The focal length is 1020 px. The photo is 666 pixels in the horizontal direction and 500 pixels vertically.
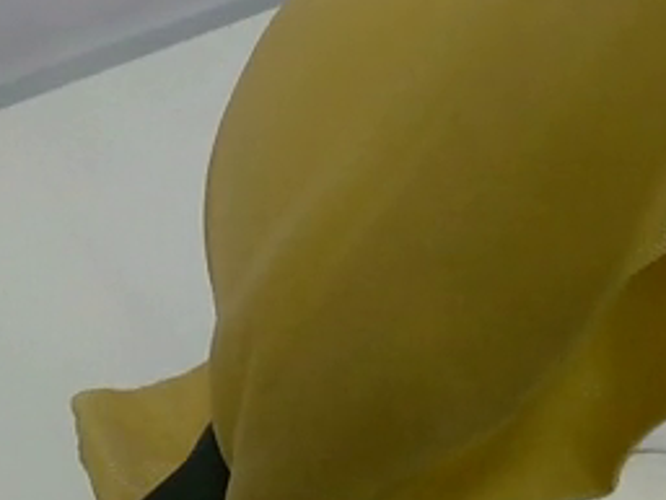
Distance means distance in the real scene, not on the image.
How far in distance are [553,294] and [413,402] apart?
1.3cm

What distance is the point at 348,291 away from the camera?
76 millimetres

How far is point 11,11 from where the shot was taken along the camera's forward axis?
2.020 feet

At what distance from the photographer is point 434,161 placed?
74mm

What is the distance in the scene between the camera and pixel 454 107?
0.073 meters

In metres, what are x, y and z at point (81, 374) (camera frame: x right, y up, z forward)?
(-0.133, -0.066, 0.526)

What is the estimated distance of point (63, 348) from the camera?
0.534 m

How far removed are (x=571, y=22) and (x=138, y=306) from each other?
0.502 m

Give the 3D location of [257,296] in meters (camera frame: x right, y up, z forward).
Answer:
(-0.006, -0.004, 0.084)

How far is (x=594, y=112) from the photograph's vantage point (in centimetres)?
7.0

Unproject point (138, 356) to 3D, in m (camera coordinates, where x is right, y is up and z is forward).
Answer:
(-0.104, -0.057, 0.537)

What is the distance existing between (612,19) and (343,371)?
3.2 centimetres

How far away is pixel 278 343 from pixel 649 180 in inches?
1.19

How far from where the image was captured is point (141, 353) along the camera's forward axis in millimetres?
538

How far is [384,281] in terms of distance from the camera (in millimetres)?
75

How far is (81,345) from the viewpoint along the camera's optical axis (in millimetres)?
537
